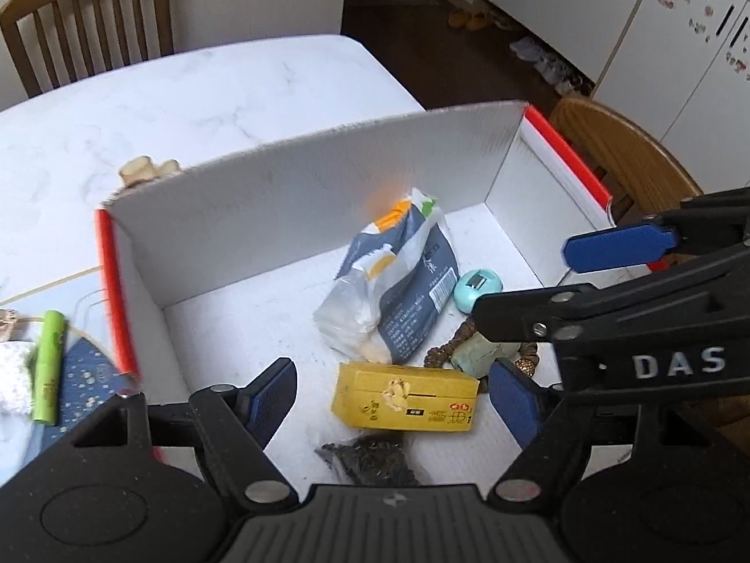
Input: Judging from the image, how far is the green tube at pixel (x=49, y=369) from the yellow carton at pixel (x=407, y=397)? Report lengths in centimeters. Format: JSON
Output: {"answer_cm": 23.1}
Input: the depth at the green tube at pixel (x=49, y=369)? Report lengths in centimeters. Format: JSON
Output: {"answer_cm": 20.5}
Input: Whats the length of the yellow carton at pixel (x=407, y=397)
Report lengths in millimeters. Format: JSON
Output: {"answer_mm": 77}
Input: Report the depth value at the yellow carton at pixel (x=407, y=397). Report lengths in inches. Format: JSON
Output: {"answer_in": 8.5}
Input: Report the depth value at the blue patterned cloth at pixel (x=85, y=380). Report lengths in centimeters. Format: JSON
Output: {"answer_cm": 22.0}
